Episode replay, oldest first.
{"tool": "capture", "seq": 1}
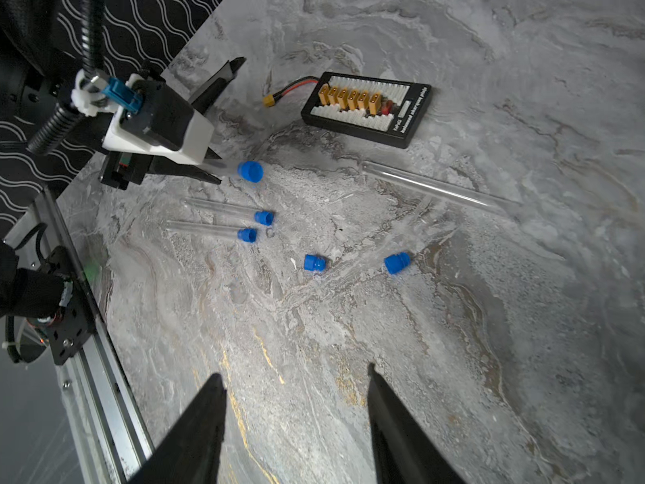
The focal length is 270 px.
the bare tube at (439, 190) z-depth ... 28 cm
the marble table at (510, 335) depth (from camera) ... 23 cm
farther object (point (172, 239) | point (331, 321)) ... point (172, 239)
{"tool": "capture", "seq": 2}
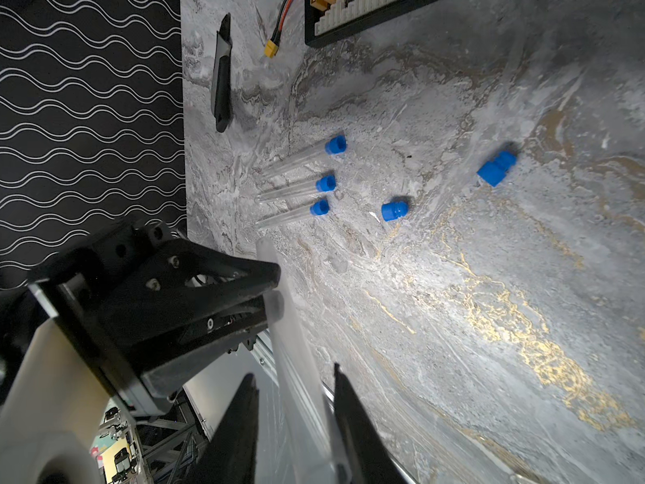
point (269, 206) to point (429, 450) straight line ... 33 cm
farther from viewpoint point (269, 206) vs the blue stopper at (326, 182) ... point (269, 206)
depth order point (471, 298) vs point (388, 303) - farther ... point (388, 303)
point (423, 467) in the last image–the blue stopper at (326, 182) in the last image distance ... 30 cm
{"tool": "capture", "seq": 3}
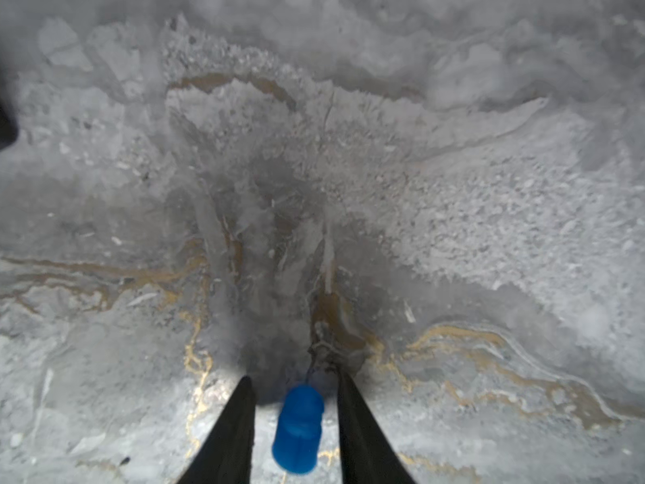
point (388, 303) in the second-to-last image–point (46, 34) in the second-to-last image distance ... 70 cm
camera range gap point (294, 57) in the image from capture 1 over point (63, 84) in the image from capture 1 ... 25 cm
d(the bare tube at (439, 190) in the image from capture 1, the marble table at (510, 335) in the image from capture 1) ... 13 cm
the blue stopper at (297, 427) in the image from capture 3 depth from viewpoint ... 9 cm
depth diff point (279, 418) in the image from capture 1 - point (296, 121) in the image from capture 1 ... -13 cm
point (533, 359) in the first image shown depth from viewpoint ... 22 cm
